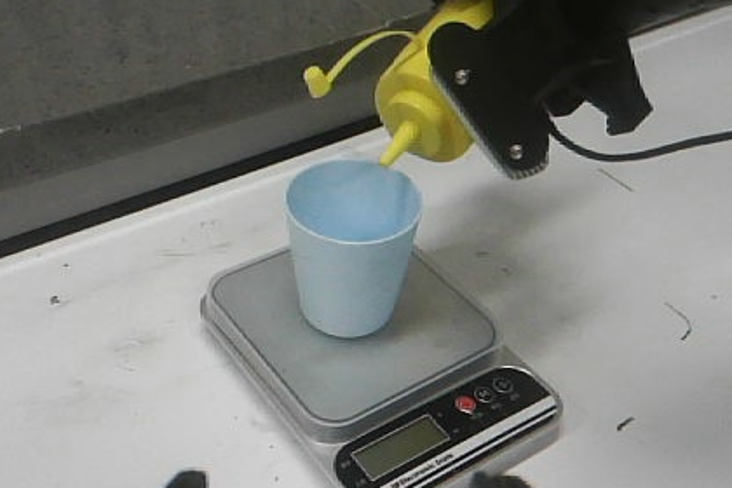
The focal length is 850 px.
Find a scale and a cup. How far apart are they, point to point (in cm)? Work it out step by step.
Scale: at (408, 408), depth ~ 48.3 cm
Cup: at (354, 210), depth ~ 49.8 cm
Gap in the image plane ~ 11.9 cm
Depth gap = 49.8 - 48.3 = 1.5 cm
Total distance = sqrt(gap in the image plane**2 + depth gap**2) = sqrt(11.9**2 + 1.5**2) = 12.0 cm
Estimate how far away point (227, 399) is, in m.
0.514
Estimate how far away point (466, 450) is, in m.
0.468
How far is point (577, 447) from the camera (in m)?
0.500
